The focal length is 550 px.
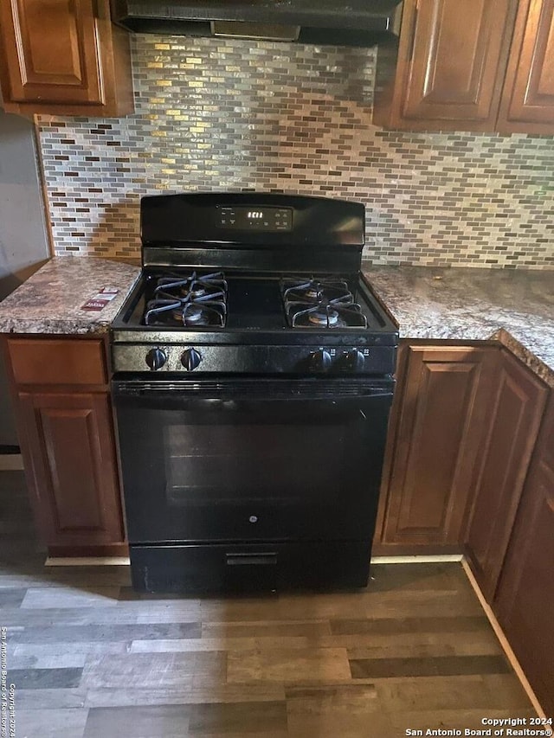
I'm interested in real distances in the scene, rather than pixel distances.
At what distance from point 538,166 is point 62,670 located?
2245 mm

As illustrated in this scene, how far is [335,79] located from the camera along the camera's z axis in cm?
184

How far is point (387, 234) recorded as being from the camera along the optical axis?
2.04 m

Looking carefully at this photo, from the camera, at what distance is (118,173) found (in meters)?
1.90

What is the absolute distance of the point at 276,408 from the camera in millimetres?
1523

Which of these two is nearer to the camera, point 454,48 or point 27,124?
point 454,48

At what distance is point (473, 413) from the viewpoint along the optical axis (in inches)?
65.9

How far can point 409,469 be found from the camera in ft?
5.73

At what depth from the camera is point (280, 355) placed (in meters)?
1.47

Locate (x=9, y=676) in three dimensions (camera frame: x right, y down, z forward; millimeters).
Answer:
(-745, 858, 1539)

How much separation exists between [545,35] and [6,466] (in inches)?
97.4

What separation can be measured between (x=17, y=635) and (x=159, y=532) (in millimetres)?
518

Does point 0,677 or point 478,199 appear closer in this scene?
point 0,677

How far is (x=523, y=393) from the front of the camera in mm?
1468

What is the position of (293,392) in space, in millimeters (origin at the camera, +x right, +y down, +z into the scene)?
(44, 64, 1508)

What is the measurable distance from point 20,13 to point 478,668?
2.22 meters

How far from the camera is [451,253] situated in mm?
2086

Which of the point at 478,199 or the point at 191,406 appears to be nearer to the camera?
the point at 191,406

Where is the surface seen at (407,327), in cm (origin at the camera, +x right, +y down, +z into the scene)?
(36, -12, 153)

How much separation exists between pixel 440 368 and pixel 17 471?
1.80 meters

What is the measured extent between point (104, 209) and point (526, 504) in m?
1.65
